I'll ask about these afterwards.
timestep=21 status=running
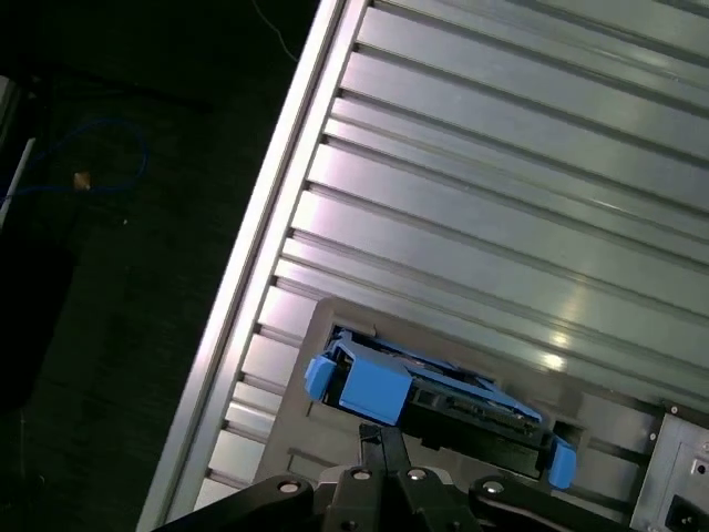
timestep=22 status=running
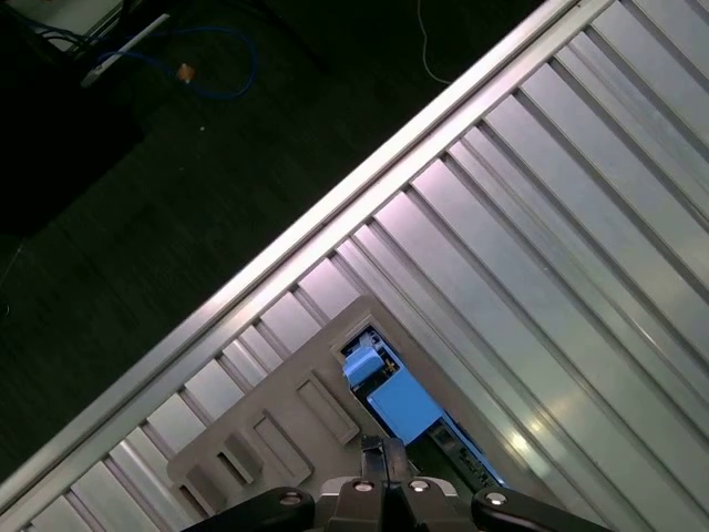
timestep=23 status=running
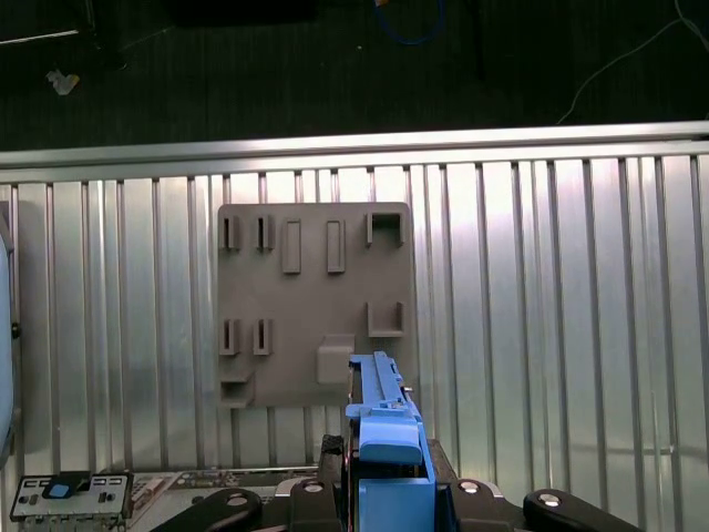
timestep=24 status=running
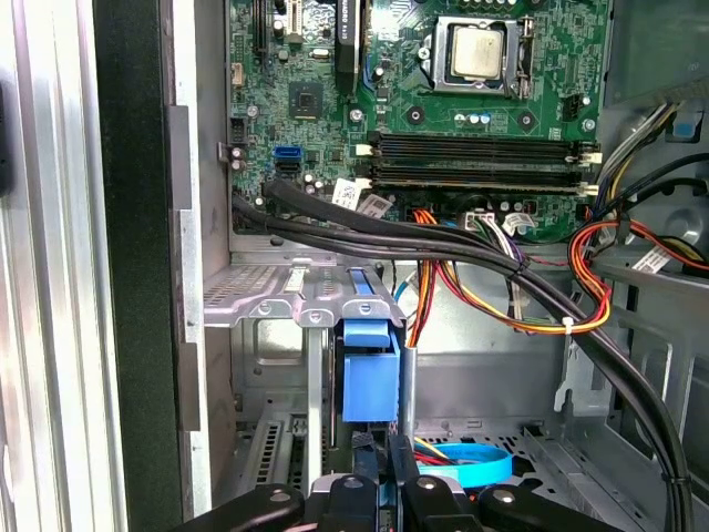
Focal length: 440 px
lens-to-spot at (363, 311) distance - 159 millimeters
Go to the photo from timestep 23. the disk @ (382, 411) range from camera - 128 millimeters
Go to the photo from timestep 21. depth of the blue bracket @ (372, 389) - 186 millimeters
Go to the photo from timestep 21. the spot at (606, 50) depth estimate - 348 millimeters
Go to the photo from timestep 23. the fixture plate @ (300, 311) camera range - 466 millimeters
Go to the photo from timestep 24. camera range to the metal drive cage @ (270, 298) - 158 millimeters
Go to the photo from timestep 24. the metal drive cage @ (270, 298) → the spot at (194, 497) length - 76 millimeters
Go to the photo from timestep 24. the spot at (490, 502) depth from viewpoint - 102 millimeters
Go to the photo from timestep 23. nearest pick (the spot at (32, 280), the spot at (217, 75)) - the spot at (32, 280)
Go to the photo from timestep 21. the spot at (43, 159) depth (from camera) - 1179 millimeters
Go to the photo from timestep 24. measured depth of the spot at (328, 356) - 169 millimeters
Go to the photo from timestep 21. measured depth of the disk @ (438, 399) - 189 millimeters
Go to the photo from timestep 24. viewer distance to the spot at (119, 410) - 143 millimeters
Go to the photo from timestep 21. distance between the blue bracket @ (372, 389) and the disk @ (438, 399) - 29 millimeters
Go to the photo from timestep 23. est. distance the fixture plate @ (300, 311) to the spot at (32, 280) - 301 millimeters
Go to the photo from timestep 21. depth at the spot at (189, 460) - 341 millimeters
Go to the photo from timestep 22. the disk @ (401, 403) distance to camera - 186 millimeters
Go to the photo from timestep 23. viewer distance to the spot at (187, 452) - 475 millimeters
